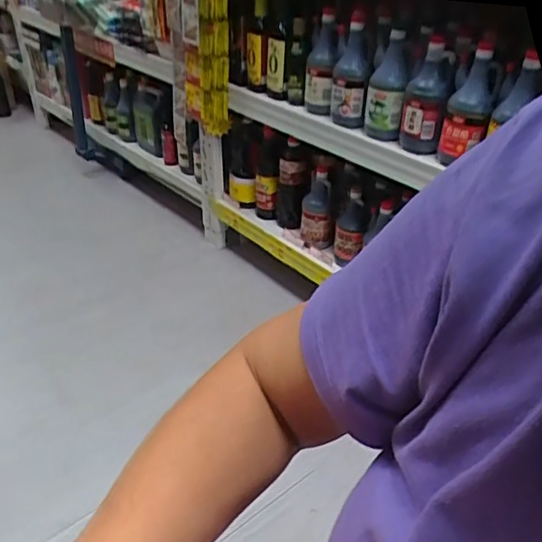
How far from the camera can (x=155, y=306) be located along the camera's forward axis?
61.74 inches

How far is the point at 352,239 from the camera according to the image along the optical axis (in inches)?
53.70

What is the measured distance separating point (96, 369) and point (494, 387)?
1.177 metres

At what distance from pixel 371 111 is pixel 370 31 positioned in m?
0.168

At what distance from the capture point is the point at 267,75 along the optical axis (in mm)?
1399

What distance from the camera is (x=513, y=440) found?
200 mm

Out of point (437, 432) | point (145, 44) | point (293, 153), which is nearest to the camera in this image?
point (437, 432)

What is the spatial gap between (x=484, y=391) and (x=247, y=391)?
17.8 centimetres

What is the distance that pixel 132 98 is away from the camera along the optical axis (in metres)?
2.069

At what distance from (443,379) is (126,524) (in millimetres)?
192

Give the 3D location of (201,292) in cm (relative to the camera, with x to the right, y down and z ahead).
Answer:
(-20.9, 6.5, 167.9)

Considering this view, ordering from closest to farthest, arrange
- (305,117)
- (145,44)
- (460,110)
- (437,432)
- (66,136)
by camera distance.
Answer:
(437,432), (460,110), (305,117), (145,44), (66,136)

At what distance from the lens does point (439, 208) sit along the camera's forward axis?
0.254 m

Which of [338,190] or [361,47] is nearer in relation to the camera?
[361,47]

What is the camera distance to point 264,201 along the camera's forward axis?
1.559 m

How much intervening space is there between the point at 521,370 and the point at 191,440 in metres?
0.204

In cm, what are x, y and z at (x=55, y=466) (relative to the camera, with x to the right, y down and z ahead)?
(-46.4, 42.0, 119.0)

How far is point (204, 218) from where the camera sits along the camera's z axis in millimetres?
1768

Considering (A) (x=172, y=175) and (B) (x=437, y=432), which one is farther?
(A) (x=172, y=175)

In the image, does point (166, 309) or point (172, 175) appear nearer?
point (166, 309)

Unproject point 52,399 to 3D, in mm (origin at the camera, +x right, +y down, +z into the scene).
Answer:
(-477, 281, 1207)

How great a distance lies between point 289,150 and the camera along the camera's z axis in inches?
58.76

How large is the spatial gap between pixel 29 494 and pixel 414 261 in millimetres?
1148
